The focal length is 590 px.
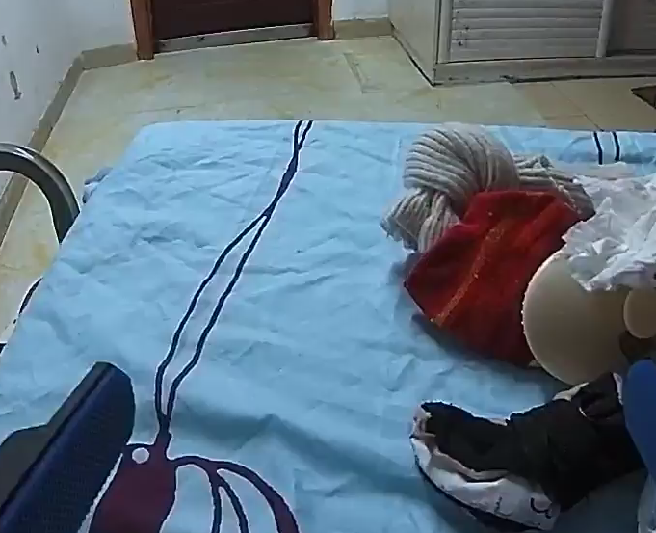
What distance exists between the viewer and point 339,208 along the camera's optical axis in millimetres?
327

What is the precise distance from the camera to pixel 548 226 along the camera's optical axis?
23.6 cm

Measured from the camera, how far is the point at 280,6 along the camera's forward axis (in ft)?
8.200

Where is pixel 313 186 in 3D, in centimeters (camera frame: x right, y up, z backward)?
(-0.9, 4.7, -34.4)

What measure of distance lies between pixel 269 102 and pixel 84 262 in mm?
1882

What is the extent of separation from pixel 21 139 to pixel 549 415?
1.936 metres

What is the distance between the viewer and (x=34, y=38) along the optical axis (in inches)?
72.36

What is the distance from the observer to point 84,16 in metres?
2.308

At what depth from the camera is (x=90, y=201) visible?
338mm

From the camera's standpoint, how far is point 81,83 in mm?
2311

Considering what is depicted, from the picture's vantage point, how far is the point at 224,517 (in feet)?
0.631

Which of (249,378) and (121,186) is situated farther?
(121,186)

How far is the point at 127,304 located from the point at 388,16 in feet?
8.502

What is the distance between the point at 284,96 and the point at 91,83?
0.901 metres

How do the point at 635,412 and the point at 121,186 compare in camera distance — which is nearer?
the point at 635,412

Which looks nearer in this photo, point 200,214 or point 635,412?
point 635,412

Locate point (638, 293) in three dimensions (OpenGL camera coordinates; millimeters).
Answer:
(115, -12, -200)

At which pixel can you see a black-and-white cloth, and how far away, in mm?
(514, 454), 174 mm
